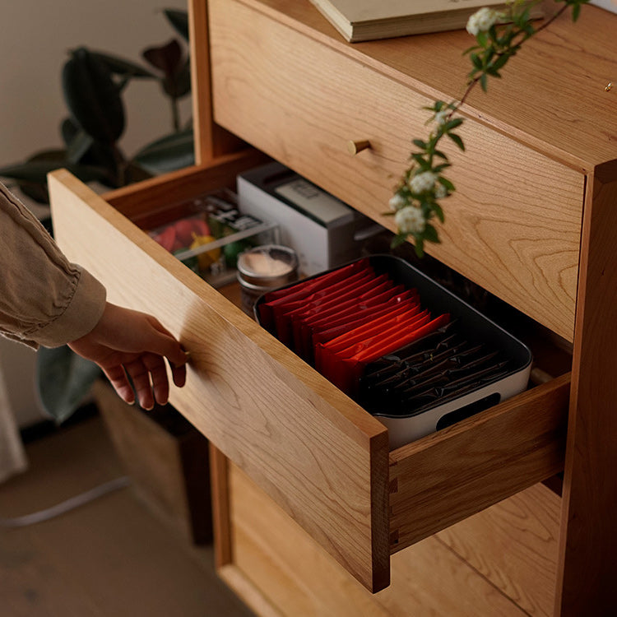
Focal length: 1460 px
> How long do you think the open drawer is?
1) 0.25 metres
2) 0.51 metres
2
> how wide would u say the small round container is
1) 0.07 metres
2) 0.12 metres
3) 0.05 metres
1
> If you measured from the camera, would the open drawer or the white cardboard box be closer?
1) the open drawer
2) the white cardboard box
1
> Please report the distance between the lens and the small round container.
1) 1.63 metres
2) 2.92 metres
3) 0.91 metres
1
